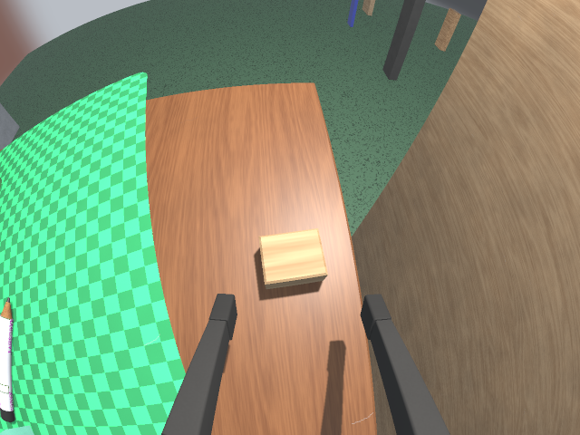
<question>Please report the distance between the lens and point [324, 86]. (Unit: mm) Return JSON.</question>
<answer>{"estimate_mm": 1543}</answer>
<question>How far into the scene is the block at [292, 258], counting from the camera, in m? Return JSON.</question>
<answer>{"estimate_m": 0.155}</answer>
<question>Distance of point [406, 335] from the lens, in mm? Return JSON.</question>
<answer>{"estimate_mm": 432}</answer>
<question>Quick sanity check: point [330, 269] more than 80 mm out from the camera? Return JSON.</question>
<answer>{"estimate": true}</answer>
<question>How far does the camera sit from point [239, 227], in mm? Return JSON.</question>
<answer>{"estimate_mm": 185}</answer>
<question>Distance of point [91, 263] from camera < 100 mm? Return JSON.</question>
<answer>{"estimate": false}</answer>
